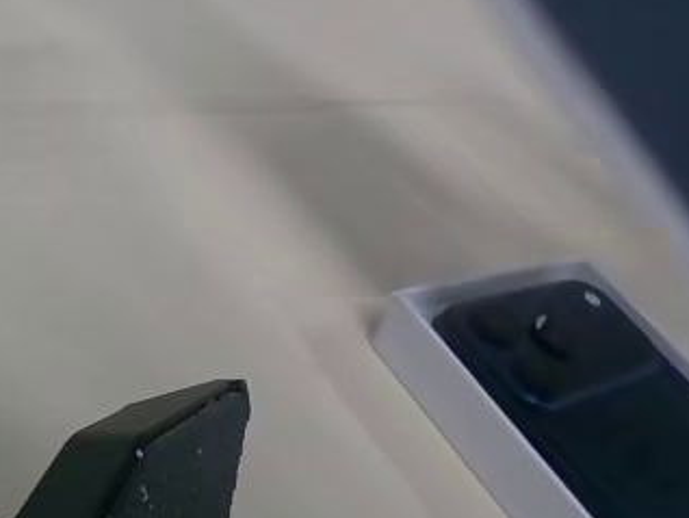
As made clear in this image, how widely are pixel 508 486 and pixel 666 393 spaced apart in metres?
0.066

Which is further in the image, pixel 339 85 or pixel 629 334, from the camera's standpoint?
pixel 339 85

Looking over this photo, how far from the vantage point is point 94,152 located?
0.259 m

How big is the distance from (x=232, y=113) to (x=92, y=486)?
9.53 inches

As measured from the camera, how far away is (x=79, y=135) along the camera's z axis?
0.262m

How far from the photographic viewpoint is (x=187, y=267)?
0.234 meters

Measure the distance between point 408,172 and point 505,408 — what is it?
13.2 cm

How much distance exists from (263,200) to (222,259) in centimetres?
3.4

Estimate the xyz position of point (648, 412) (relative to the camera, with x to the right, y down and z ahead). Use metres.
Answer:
(0.086, 0.043, 0.229)

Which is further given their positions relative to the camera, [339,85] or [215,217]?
[339,85]

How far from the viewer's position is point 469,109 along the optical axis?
1.249 feet

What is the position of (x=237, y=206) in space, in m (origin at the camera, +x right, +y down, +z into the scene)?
(-0.031, -0.015, 0.264)

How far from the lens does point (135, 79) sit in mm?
298

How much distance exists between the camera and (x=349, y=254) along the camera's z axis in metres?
0.265

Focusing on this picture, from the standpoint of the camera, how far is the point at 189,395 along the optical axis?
0.095 m

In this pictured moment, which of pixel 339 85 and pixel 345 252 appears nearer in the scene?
pixel 345 252

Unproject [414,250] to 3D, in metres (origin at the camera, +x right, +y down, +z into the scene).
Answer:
(0.024, -0.003, 0.281)

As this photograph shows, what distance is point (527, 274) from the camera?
10.59 inches

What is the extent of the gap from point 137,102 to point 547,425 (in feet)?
0.548

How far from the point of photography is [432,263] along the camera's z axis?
27.9 cm

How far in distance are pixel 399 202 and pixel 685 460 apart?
0.435ft
